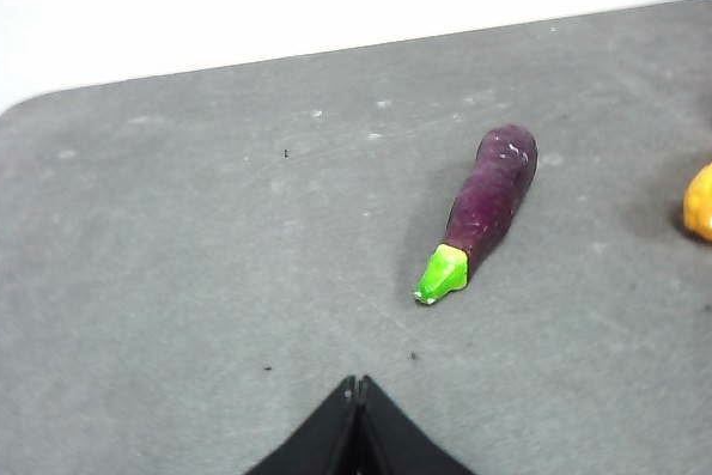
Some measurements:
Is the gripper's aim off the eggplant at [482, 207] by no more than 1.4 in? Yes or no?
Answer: No
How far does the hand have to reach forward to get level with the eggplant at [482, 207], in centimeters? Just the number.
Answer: 19.4
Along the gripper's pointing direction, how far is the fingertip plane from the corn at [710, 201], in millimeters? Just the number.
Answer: 177
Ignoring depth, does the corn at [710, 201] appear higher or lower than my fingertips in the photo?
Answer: Higher
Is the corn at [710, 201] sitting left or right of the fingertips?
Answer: right
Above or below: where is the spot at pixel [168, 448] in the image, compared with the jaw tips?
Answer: Below
